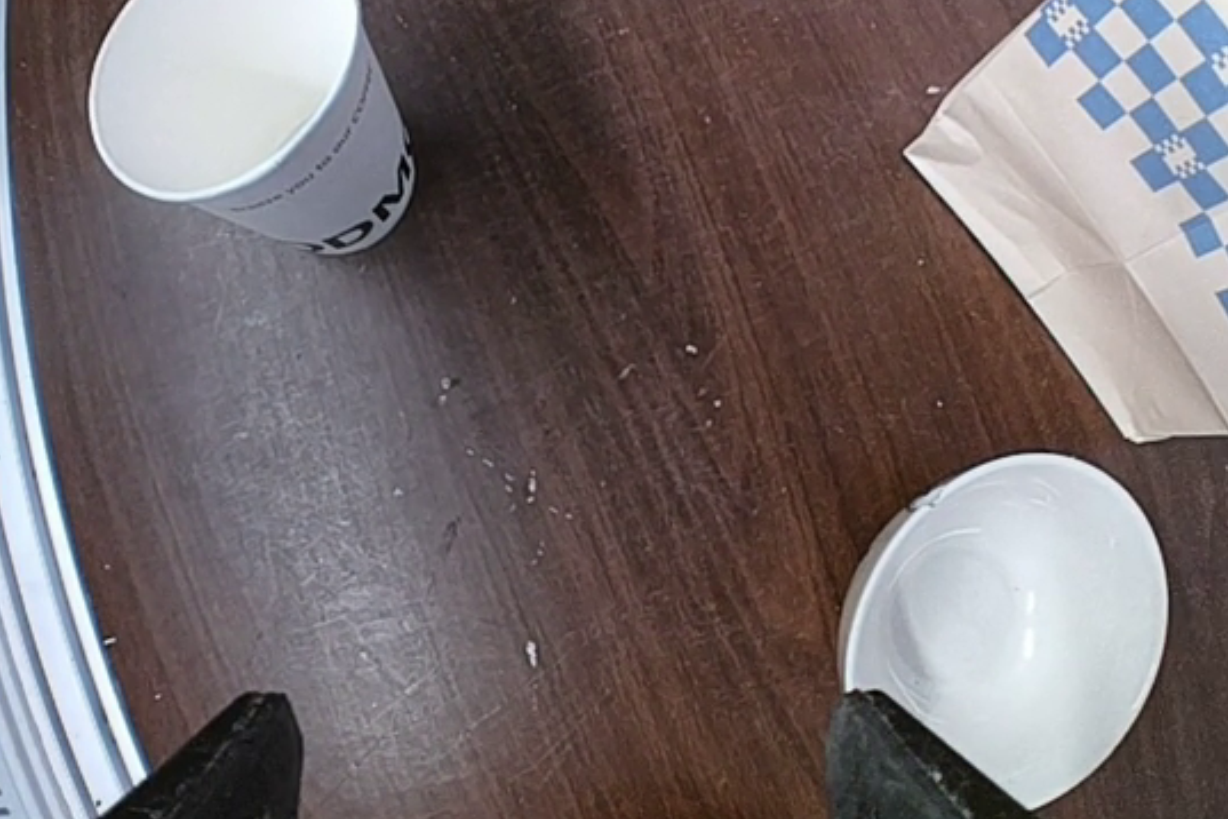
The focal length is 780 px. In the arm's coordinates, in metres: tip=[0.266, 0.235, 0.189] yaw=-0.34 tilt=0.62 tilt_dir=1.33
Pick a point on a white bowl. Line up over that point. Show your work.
White bowl: at (1007, 602)
Spot straight below the gripper: (598, 584)
Error right in the image ~ 0.151 m
Error up in the image ~ -0.017 m
Image right, in the arm's axes = (cos(yaw), sin(yaw)) = (cos(-0.34), sin(-0.34)) = (0.943, -0.333)
Image up, in the arm's axes = (-sin(yaw), cos(yaw)) = (0.333, 0.943)
Move = error right * image right + error up * image up = 0.151 * (0.943, -0.333) + (-0.017) * (0.333, 0.943) = (0.137, -0.066) m
New position = tip + move = (0.266, 0.235) + (0.137, -0.066) = (0.403, 0.169) m
Distance to move = sqrt(0.137**2 + (-0.066)**2) = 0.152 m
Lined up to begin with (within 0.02 m)? 0.152 >= 0.02, so no
